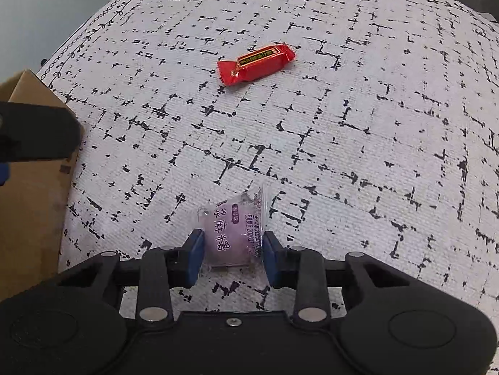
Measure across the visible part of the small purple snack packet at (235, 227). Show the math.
Physical span: about 3.6 cm
Opposite edges: (225, 200), (249, 265)
Span in pixels = sqrt((249 - 225)^2 + (265 - 200)^2) = 69 px
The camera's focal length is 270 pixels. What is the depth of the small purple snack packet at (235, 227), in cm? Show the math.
Depth = focal length * physical span / span in pixels = 270 * 3.6 / 69 = 14.1 cm
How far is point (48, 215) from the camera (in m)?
0.184
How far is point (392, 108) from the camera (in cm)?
18.6
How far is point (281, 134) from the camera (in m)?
0.197
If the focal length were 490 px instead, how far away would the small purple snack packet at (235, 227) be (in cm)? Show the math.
Depth = focal length * physical span / span in pixels = 490 * 3.6 / 69 = 25.6 cm
